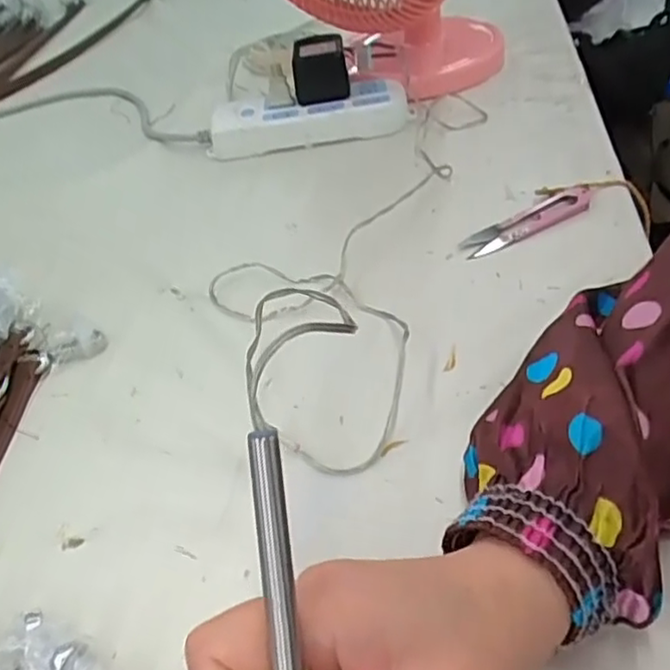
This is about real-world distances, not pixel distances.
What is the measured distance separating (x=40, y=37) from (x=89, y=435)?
2.977 feet

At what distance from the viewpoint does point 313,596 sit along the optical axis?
0.187 metres

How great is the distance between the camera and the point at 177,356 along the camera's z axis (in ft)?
1.343

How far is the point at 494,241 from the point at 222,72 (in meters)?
0.461

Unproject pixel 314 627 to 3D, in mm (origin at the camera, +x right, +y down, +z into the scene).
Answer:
(-6, 81, 180)

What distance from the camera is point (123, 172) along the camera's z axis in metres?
0.631

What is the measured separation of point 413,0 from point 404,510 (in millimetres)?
506

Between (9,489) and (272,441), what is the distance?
231mm

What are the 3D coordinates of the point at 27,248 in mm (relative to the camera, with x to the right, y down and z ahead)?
(-255, -72, 539)

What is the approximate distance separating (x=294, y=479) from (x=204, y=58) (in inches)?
26.06

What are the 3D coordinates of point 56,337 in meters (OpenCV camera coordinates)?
(-0.180, 0.002, 0.419)

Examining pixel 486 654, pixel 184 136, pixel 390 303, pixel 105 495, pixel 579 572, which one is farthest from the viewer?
pixel 184 136

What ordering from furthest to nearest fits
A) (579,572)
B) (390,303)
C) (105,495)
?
(390,303)
(105,495)
(579,572)

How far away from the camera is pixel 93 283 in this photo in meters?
0.480

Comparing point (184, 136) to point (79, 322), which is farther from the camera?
point (184, 136)

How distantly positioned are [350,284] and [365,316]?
1.08 inches

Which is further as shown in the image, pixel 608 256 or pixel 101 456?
pixel 608 256

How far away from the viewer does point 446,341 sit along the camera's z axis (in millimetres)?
377

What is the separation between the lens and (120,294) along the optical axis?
46.3 centimetres

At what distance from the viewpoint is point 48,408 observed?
387 millimetres

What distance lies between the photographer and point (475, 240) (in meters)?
0.452

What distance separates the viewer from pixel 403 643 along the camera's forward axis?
181 mm

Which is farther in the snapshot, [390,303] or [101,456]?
[390,303]
